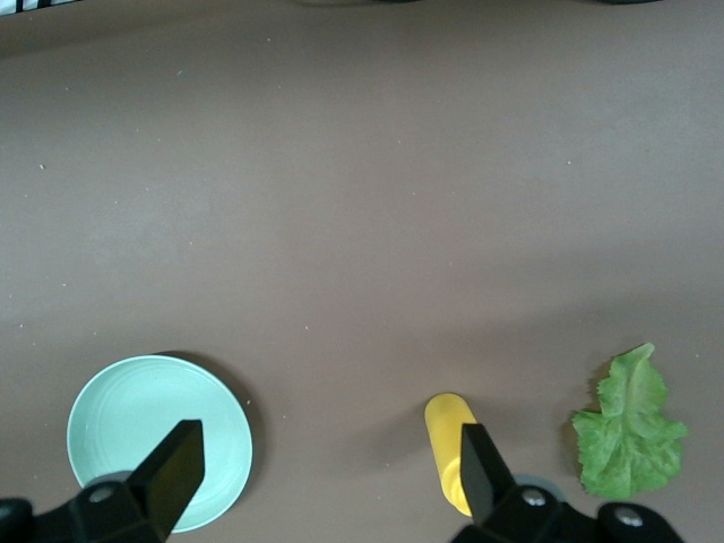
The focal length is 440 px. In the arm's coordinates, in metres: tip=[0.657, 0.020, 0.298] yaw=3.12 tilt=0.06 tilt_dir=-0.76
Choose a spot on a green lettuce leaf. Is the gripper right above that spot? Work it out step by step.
Green lettuce leaf: pixel (629, 449)
Where the gripper would land: (364, 308)
Gap right in the image ≈ 0.280 m
Gap up in the image ≈ -0.153 m
Image right, in the arm's axes = (cos(yaw), sin(yaw)) = (cos(3.12), sin(3.12)) = (-1.000, 0.022)
Image up, in the arm's axes = (-sin(yaw), cos(yaw)) = (-0.022, -1.000)
Move = gap right × image right + gap up × image up = 0.280 × (-1.000, 0.022) + (-0.153) × (-0.022, -1.000) = (-0.277, 0.159) m
New position = tip + move = (0.657, 0.020) + (-0.277, 0.159) = (0.380, 0.179) m
Length of the move = √((-0.277)² + 0.159²) = 0.319 m
Lined up (within 0.02 m)? 0.319 ≥ 0.02, so no
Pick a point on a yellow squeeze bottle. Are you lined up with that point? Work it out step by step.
Yellow squeeze bottle: pixel (448, 412)
Where the gripper would land: (364, 308)
Gap right in the image ≈ 0.082 m
Gap up in the image ≈ -0.095 m
Image right, in the arm's axes = (cos(yaw), sin(yaw)) = (cos(3.12), sin(3.12)) = (-1.000, 0.022)
Image up, in the arm's axes = (-sin(yaw), cos(yaw)) = (-0.022, -1.000)
Move = gap right × image right + gap up × image up = 0.082 × (-1.000, 0.022) + (-0.095) × (-0.022, -1.000) = (-0.080, 0.097) m
New position = tip + move = (0.657, 0.020) + (-0.080, 0.097) = (0.577, 0.117) m
Length of the move = √((-0.080)² + 0.097²) = 0.126 m
Lined up (within 0.02 m)? 0.126 ≥ 0.02, so no
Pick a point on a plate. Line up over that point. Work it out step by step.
Plate: pixel (134, 402)
Where the gripper would land: (364, 308)
Gap right in the image ≈ -0.252 m
Gap up in the image ≈ -0.100 m
Image right, in the arm's axes = (cos(yaw), sin(yaw)) = (cos(3.12), sin(3.12)) = (-1.000, 0.022)
Image up, in the arm's axes = (-sin(yaw), cos(yaw)) = (-0.022, -1.000)
Move = gap right × image right + gap up × image up = -0.252 × (-1.000, 0.022) + (-0.100) × (-0.022, -1.000) = (0.254, 0.094) m
New position = tip + move = (0.657, 0.020) + (0.254, 0.094) = (0.911, 0.114) m
Length of the move = √(0.254² + 0.094²) = 0.271 m
Lined up before the move (within 0.02 m)? 0.271 ≥ 0.02, so no
